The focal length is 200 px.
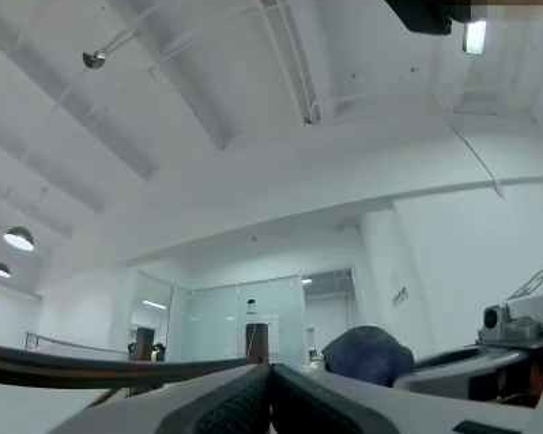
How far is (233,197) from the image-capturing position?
2.79m

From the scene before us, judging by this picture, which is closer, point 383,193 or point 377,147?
point 383,193

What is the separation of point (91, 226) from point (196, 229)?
11.567 feet

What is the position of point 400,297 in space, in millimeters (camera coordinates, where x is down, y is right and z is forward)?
(916, 1607, 2140)

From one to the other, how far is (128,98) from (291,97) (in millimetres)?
2342

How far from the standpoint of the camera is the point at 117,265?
3.13 m

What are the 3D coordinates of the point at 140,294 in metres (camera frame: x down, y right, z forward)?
(1.578, -2.901, 3.827)

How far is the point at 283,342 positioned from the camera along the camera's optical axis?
3812mm

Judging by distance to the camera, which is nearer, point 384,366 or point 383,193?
point 384,366

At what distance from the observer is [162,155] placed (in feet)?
11.73

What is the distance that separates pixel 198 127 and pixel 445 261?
3.69 m

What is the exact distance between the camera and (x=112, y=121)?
2837mm

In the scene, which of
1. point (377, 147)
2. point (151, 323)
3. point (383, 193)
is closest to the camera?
point (383, 193)

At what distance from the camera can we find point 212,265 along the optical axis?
518.9cm

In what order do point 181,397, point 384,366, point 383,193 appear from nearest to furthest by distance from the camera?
point 181,397 < point 384,366 < point 383,193

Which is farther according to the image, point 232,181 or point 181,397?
point 232,181

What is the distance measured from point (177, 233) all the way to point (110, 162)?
213.1cm

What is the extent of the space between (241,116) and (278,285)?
3.50 meters

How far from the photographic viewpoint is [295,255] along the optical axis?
186.22 inches

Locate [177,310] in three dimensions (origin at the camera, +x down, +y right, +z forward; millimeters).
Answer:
(2262, -2388, 4483)

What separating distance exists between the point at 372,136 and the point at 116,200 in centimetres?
501.4

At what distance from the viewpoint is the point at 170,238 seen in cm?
278.9

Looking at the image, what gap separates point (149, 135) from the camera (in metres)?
3.19
